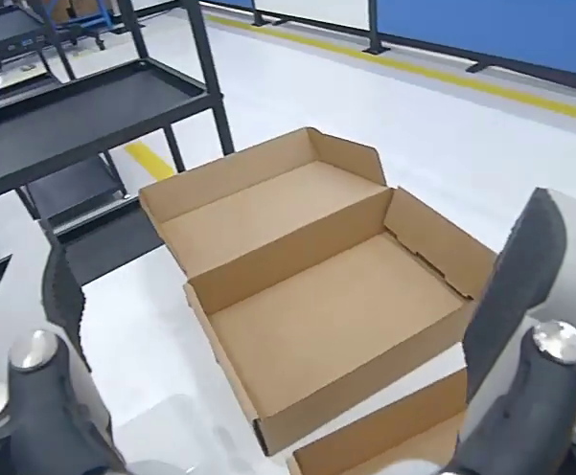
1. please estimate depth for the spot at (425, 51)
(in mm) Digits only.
2217
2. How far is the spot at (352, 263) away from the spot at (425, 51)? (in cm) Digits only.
195.2
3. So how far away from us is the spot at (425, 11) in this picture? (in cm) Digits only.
196.5
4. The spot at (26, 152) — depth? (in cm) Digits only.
71.3
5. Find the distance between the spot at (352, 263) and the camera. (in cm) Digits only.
61.9
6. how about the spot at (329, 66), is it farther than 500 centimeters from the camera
No.
